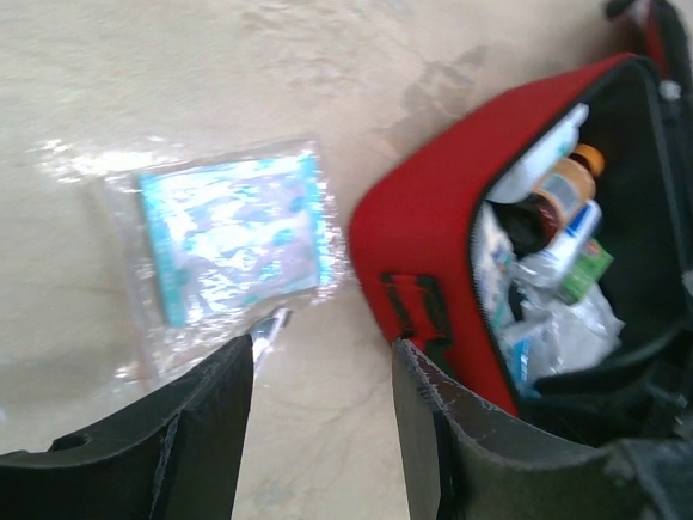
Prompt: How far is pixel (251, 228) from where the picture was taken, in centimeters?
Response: 23cm

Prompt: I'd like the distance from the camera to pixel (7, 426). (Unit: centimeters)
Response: 17cm

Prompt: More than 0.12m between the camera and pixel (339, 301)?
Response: yes

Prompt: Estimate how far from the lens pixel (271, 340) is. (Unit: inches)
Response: 9in

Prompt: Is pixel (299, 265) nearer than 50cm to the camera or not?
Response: yes

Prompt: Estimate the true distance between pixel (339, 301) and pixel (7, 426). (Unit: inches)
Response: 6in

